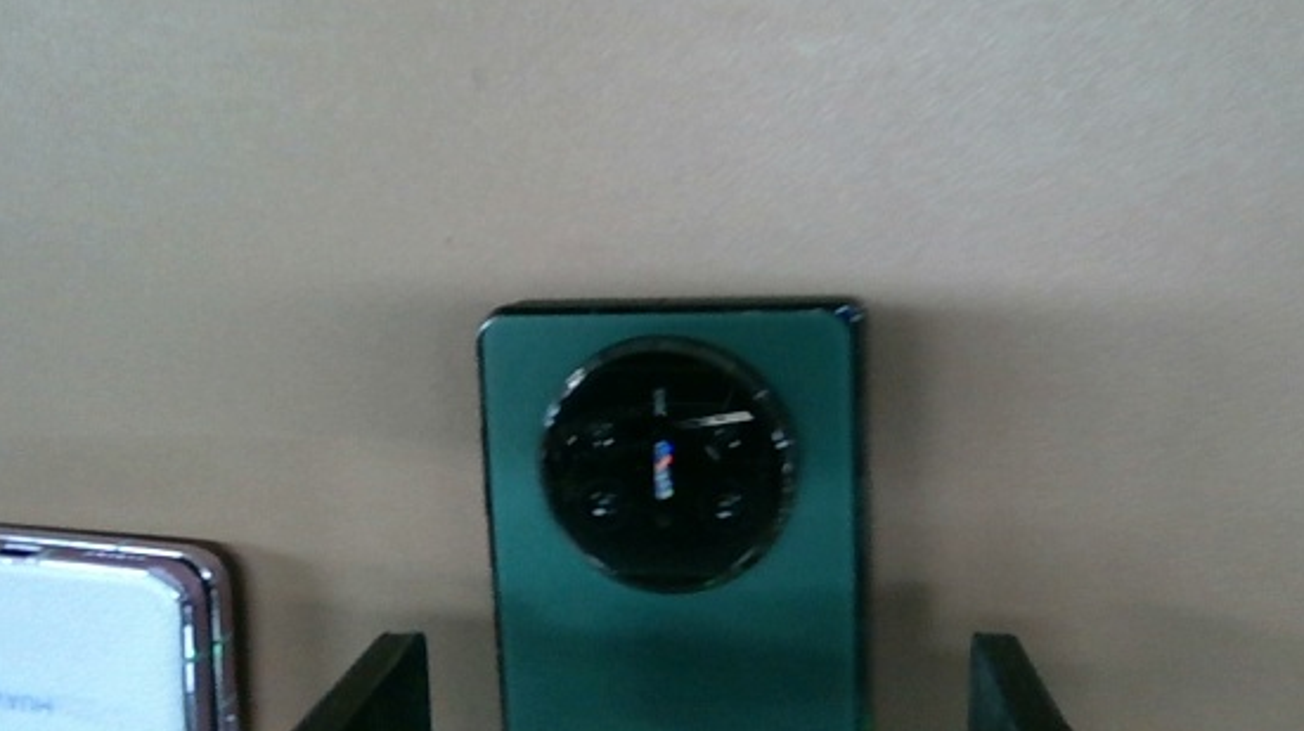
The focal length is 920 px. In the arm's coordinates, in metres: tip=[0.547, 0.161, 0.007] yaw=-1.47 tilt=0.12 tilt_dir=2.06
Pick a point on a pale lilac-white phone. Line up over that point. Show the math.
Pale lilac-white phone: pixel (102, 665)
Spot straight below the gripper: (705, 641)
Gap right in the picture ≈ -0.117 m
Gap up in the picture ≈ -0.006 m
Picture right, in the arm's axes = (cos(yaw), sin(yaw)) = (cos(-1.47), sin(-1.47)) = (0.101, -0.995)
Picture up, in the arm's axes = (-sin(yaw), cos(yaw)) = (0.995, 0.101)
Move = gap right * picture right + gap up * picture up = -0.117 * (0.101, -0.995) + (-0.006) * (0.995, 0.101) = (-0.018, 0.116) m
Target = tip + move = (0.547, 0.161) + (-0.018, 0.116) = (0.529, 0.277) m
Distance to move = sqrt((-0.018)^2 + 0.116^2) = 0.117 m
Lined up before moving (within 0.02 m)? 0.117 >= 0.02, so no
